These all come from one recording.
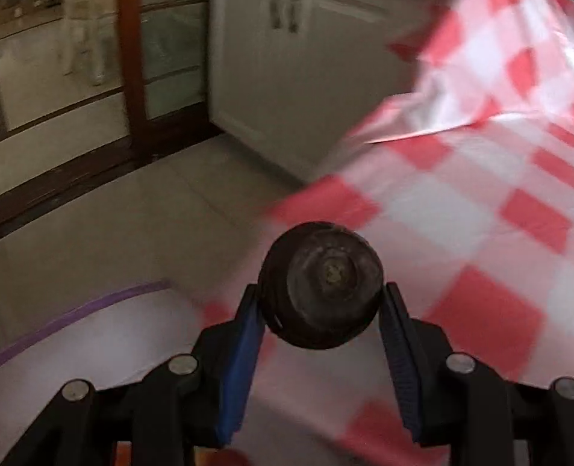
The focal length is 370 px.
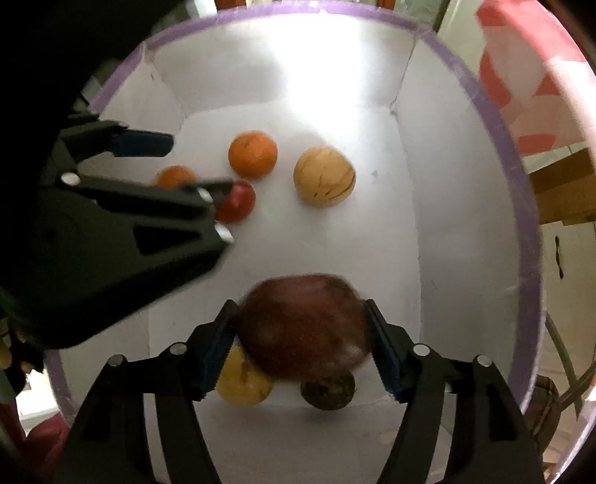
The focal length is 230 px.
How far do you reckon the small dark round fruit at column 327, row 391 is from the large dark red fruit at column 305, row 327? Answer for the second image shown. approximately 88 mm
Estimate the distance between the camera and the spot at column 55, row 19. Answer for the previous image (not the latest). approximately 2425 mm
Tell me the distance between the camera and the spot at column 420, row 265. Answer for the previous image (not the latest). approximately 184 mm
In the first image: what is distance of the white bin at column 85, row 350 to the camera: approximately 292 mm
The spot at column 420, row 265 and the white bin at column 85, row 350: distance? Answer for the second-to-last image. approximately 292 mm
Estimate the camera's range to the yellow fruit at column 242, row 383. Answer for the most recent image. approximately 129 mm
